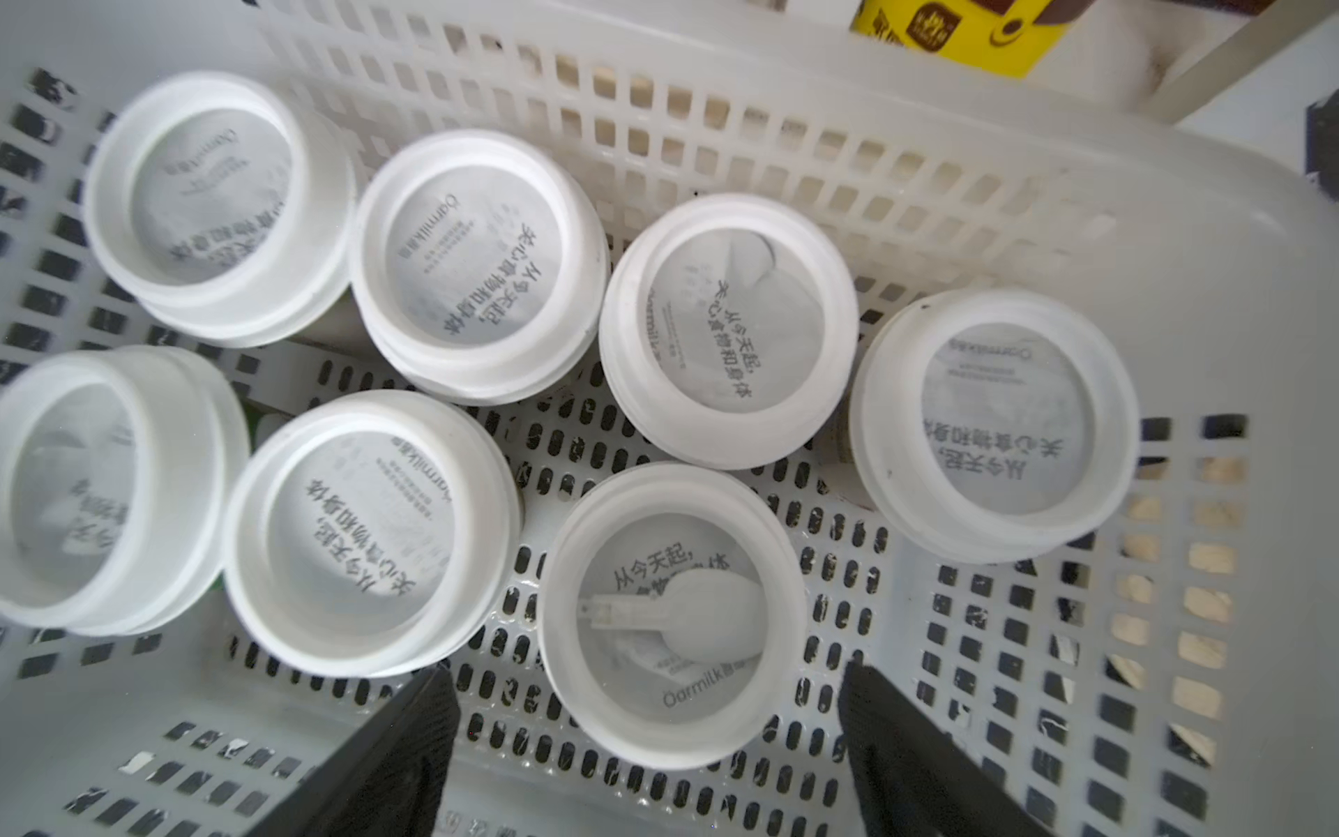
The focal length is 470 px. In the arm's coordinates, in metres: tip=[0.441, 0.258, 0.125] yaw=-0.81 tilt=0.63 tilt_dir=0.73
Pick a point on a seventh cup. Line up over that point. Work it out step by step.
Seventh cup: pixel (671, 615)
Where the gripper would land: (649, 649)
Error right in the image ≈ 0.005 m
Error up in the image ≈ 0.009 m
Image right, in the arm's axes = (cos(yaw), sin(yaw)) = (cos(-0.81), sin(-0.81)) = (0.689, -0.724)
Image up, in the arm's axes = (-sin(yaw), cos(yaw)) = (0.724, 0.689)
Move = error right × image right + error up × image up = 0.005 × (0.689, -0.724) + 0.009 × (0.724, 0.689) = (0.010, 0.003) m
Target = tip + move = (0.441, 0.258) + (0.010, 0.003) = (0.451, 0.261) m
Length of the move = √(0.010² + 0.003²) = 0.010 m
Lined up to begin with (within 0.02 m)? 0.010 < 0.02, so yes
